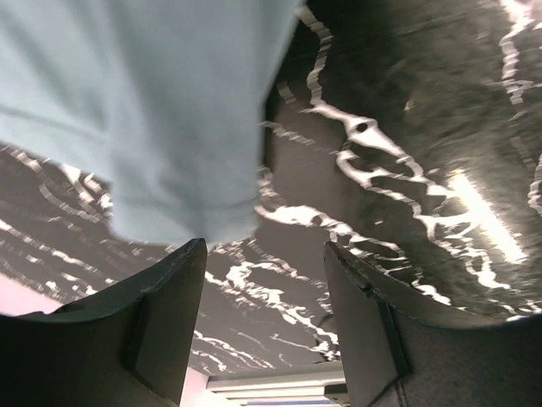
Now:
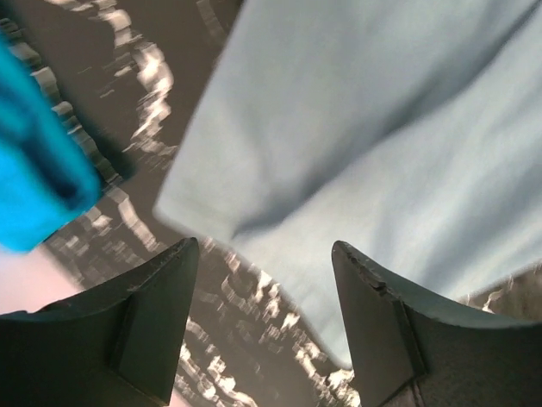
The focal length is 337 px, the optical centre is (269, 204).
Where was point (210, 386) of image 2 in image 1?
hidden
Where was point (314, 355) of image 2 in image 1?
hidden
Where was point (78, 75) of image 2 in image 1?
out of view
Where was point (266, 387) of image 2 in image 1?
hidden
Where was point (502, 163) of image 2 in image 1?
out of view
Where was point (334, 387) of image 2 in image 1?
[242, 289]
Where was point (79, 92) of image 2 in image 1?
out of view
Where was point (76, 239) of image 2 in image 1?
out of view
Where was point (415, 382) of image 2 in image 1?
on the gripper
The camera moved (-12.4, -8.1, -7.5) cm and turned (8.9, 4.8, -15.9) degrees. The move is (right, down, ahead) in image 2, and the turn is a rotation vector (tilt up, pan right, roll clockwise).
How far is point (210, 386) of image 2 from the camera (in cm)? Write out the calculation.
Same point in image 1: hidden, so can't triangulate
Depth by eye ≈ 39.6 cm
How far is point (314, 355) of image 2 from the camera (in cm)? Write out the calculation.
Same point in image 1: hidden, so can't triangulate
Depth by eye ≈ 29.8 cm
